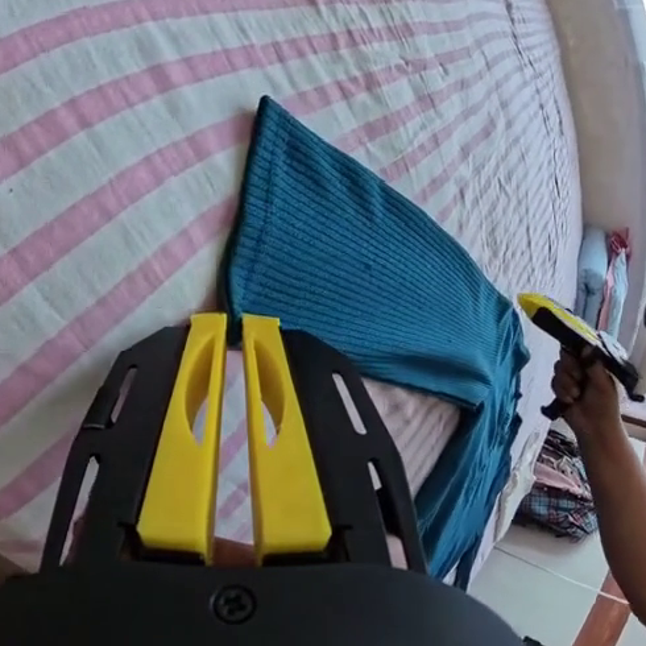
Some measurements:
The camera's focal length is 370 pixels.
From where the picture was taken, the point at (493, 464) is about 39.8 in away.
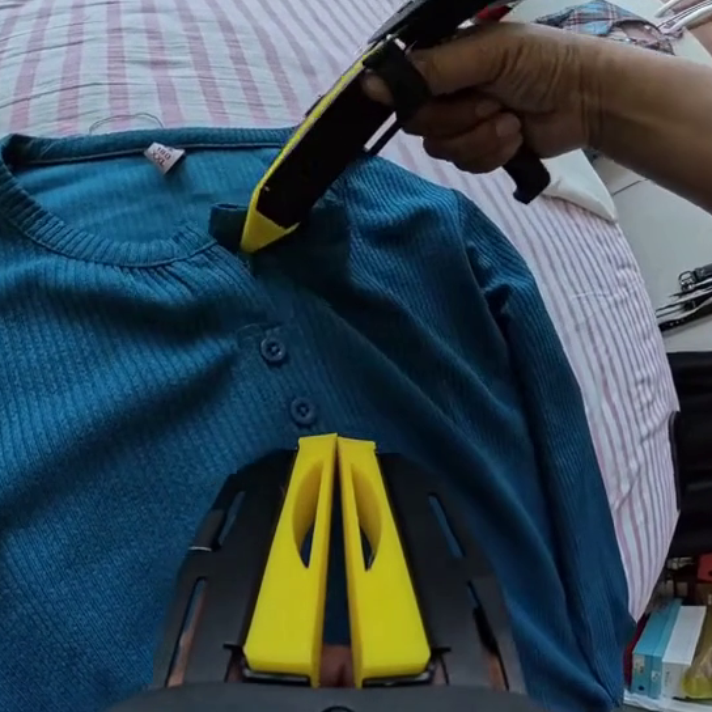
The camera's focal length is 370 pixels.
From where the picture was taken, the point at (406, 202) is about 14.1 in away.
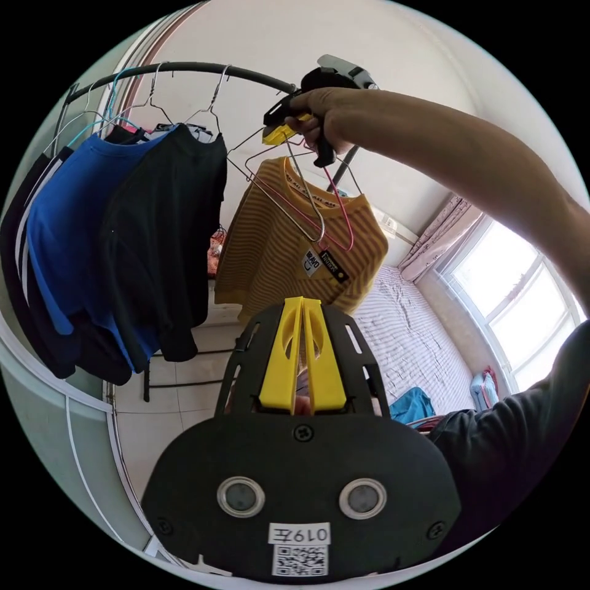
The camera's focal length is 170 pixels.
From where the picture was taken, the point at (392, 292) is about 81.9 in away.
